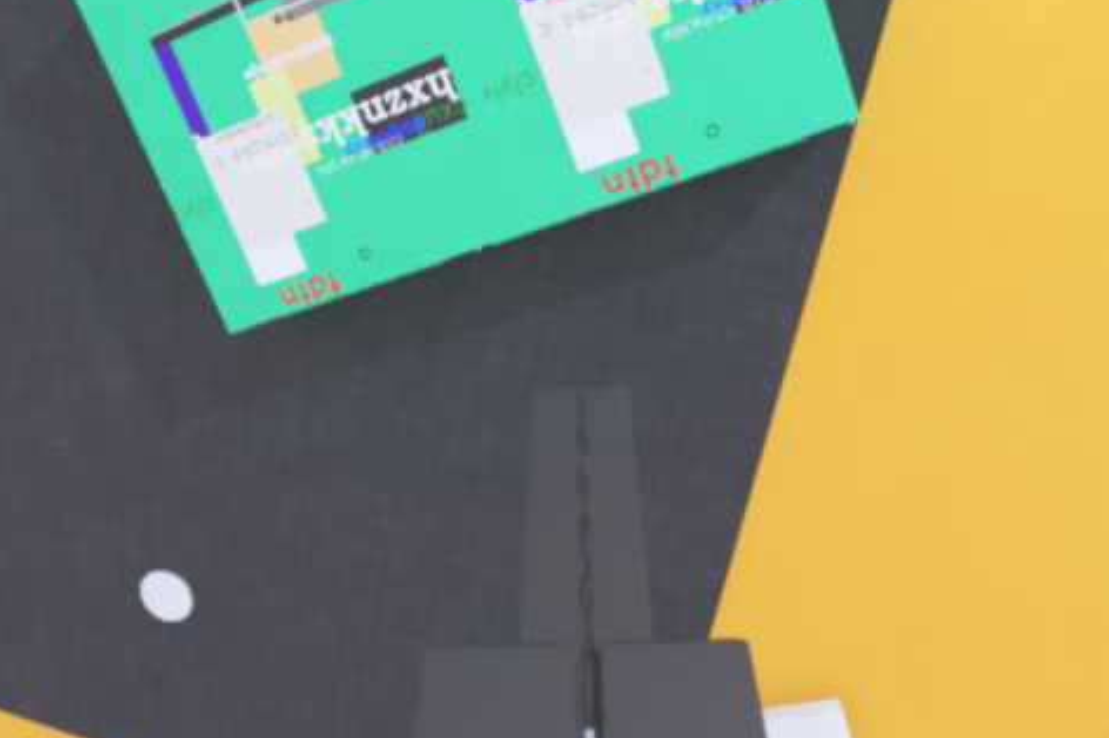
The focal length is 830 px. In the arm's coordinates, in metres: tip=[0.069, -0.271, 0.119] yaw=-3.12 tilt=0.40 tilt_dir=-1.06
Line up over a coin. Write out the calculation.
Coin: pixel (167, 595)
Going straight down, the gripper lands at: (654, 256)
Gap right in the picture ≈ -0.196 m
Gap up in the picture ≈ -0.145 m
Picture right, in the arm's axes = (cos(yaw), sin(yaw)) = (cos(-3.12), sin(-3.12)) = (-1.000, -0.022)
Picture up, in the arm's axes = (-sin(yaw), cos(yaw)) = (0.022, -1.000)
Move = gap right × picture right + gap up × picture up = -0.196 × (-1.000, -0.022) + (-0.145) × (0.022, -1.000) = (0.193, 0.149) m
New position = tip + move = (0.069, -0.271) + (0.193, 0.149) = (0.262, -0.122) m
Distance to move = √(0.193² + 0.149²) = 0.244 m
Lined up to begin with (within 0.02 m)? 0.244 ≥ 0.02, so no
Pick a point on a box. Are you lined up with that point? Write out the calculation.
Box: pixel (471, 8)
Going straight down, the gripper lands at: (654, 256)
Gap right in the picture ≈ -0.046 m
Gap up in the picture ≈ 0.076 m
Picture right, in the arm's axes = (cos(yaw), sin(yaw)) = (cos(-3.12), sin(-3.12)) = (-1.000, -0.022)
Picture up, in the arm's axes = (-sin(yaw), cos(yaw)) = (0.022, -1.000)
Move = gap right × picture right + gap up × picture up = -0.046 × (-1.000, -0.022) + 0.076 × (0.022, -1.000) = (0.048, -0.075) m
New position = tip + move = (0.069, -0.271) + (0.048, -0.075) = (0.117, -0.346) m
Distance to move = √(0.048² + (-0.075)²) = 0.089 m
Lined up (within 0.02 m)? 0.089 ≥ 0.02, so no
